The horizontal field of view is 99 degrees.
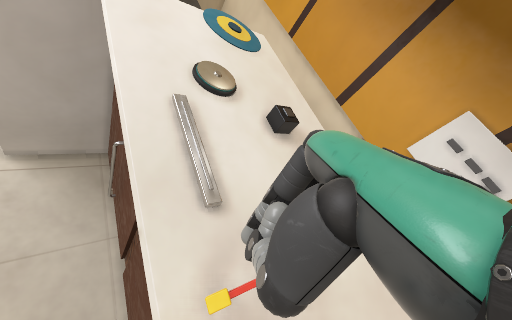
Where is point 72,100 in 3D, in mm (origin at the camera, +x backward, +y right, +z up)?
(-890, -747, 242)

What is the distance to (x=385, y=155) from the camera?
3.67 inches

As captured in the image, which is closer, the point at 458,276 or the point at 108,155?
the point at 458,276

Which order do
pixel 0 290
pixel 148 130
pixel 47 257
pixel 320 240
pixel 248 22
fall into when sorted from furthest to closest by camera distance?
pixel 248 22, pixel 47 257, pixel 0 290, pixel 148 130, pixel 320 240

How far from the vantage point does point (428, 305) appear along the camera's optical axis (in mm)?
59

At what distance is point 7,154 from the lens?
0.989 metres

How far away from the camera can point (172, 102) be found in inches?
18.32

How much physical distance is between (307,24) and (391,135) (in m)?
0.754

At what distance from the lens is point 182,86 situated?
20.11 inches

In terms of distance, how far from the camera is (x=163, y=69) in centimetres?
51.0

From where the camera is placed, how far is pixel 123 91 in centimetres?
41.6

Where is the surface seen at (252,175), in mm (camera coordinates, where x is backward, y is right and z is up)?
(-466, -7, -33)

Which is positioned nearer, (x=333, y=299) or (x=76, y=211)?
(x=333, y=299)

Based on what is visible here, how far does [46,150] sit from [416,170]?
144.5 cm

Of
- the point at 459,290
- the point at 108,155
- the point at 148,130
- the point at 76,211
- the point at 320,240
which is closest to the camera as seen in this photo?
the point at 459,290

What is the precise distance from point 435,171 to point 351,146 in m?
0.036

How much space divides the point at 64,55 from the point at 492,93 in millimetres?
1389

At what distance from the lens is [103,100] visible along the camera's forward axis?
3.093ft

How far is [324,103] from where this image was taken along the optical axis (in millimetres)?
1207

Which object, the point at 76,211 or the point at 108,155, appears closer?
the point at 76,211

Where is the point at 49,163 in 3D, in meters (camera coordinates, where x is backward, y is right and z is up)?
(-1.058, -1.000, -0.017)

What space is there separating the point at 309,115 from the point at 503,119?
0.568 m

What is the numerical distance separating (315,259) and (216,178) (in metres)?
0.335
